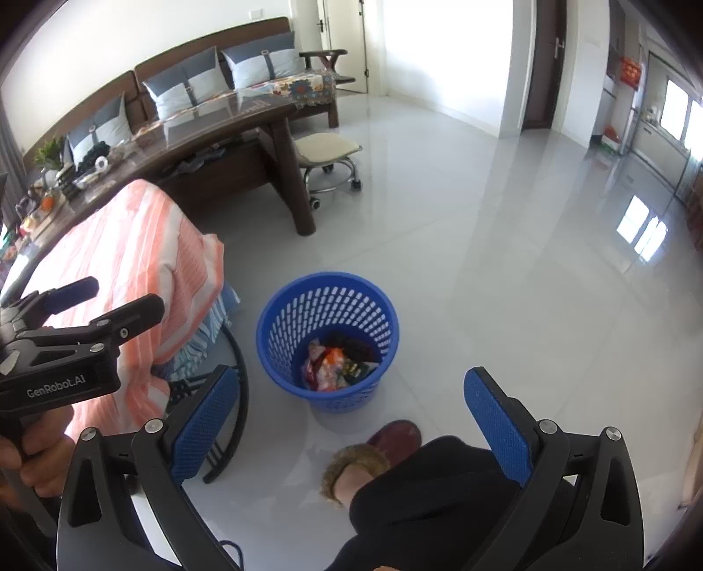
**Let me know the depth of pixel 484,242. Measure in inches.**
About 35.9 in

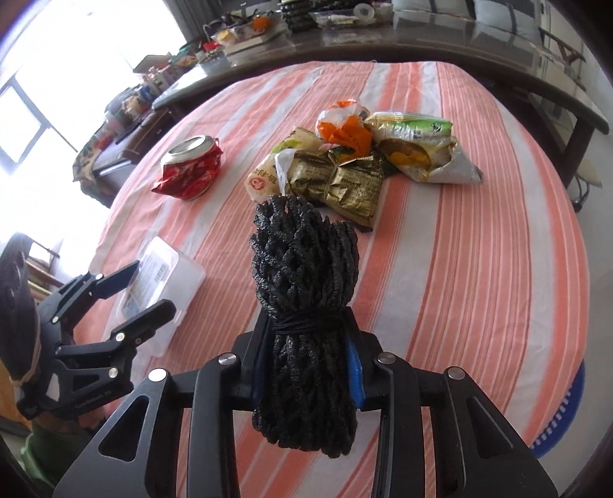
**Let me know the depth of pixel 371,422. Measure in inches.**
About 4.4 in

